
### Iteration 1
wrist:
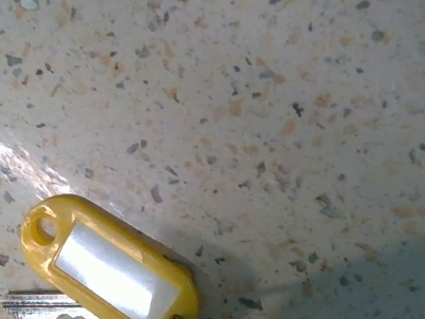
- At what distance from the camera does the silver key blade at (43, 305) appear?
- From the look of it, the silver key blade at (43, 305) is 10.1 centimetres from the camera.
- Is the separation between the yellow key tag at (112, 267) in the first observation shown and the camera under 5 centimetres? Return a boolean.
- false

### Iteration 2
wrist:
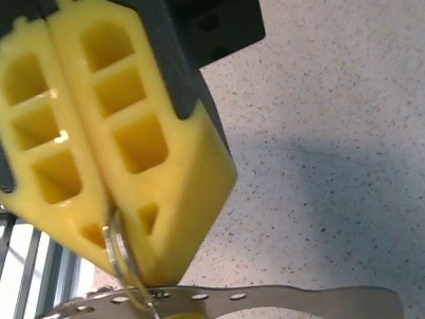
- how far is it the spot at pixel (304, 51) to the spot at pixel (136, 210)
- Taking depth into account, the spot at pixel (304, 51) and the spot at pixel (136, 210) are 44.5 centimetres apart.
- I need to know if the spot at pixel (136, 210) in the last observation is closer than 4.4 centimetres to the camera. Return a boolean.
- false
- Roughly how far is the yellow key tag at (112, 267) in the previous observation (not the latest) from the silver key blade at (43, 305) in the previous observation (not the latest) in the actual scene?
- Taking depth into account, the yellow key tag at (112, 267) in the previous observation (not the latest) and the silver key blade at (43, 305) in the previous observation (not the latest) are 2.5 centimetres apart.
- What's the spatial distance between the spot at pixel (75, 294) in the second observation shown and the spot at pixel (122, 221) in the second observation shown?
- The 3D distance between the spot at pixel (75, 294) in the second observation shown and the spot at pixel (122, 221) in the second observation shown comes to 27.6 centimetres.
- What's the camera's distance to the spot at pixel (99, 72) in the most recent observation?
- From the lens, the spot at pixel (99, 72) in the most recent observation is about 8.8 centimetres away.
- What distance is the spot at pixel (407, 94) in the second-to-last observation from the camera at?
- Relative to the camera, the spot at pixel (407, 94) in the second-to-last observation sits at a depth of 8.6 centimetres.
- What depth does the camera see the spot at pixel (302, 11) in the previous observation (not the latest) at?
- The photo places the spot at pixel (302, 11) in the previous observation (not the latest) at a depth of 8.6 centimetres.
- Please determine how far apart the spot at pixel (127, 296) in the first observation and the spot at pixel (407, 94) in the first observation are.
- The direct distance between the spot at pixel (127, 296) in the first observation and the spot at pixel (407, 94) in the first observation works out to 7.5 centimetres.
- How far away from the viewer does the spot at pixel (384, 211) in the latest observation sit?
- The distance between the lens and the spot at pixel (384, 211) in the latest observation is 34.7 centimetres.
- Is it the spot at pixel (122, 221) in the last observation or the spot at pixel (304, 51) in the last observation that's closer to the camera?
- Out of the spot at pixel (122, 221) in the last observation and the spot at pixel (304, 51) in the last observation, closest to the camera is the spot at pixel (122, 221) in the last observation.
